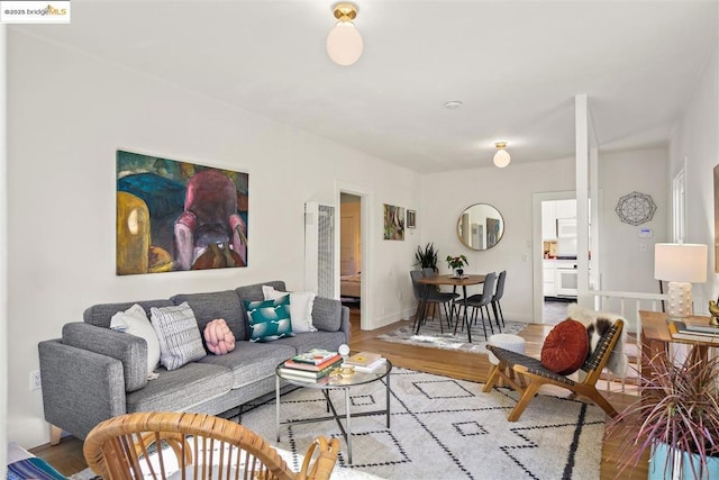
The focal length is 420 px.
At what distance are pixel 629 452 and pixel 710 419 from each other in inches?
42.8

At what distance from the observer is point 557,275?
8.88m

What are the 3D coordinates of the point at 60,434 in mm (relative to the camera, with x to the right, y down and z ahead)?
(-1800, 1168, 2521)

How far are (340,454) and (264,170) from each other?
2749mm

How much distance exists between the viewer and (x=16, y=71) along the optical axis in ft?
8.04

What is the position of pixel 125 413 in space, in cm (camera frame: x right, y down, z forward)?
(-119, 88, 213)

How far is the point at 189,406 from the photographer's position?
2.43 metres

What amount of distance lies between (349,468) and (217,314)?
159 centimetres

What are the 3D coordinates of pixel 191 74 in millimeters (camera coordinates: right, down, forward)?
(-1265, -1244, 3158)

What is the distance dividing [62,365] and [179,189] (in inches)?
59.7

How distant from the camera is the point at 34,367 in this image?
2531 mm

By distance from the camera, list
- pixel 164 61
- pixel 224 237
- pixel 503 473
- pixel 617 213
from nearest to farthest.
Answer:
1. pixel 503 473
2. pixel 164 61
3. pixel 224 237
4. pixel 617 213

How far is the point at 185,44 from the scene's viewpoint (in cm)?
269

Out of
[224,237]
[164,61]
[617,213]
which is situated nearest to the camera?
[164,61]

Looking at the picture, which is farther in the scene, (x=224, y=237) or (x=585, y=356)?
(x=224, y=237)

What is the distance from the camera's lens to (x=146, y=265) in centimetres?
309

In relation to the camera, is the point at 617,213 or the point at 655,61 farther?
the point at 617,213

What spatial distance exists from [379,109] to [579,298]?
2491 mm

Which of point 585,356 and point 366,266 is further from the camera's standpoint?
point 366,266

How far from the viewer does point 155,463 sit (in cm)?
222

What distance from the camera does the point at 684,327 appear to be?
7.67 ft

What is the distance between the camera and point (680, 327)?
7.75 ft

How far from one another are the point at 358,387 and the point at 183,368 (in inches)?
54.6
